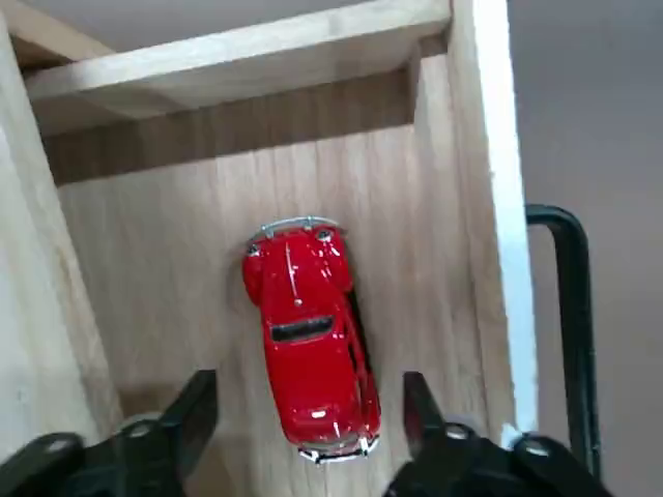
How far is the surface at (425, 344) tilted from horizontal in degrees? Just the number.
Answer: 6
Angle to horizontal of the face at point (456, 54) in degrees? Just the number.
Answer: 86
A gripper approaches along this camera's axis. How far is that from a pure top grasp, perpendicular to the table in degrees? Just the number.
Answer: 10
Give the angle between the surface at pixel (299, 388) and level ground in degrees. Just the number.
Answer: 5
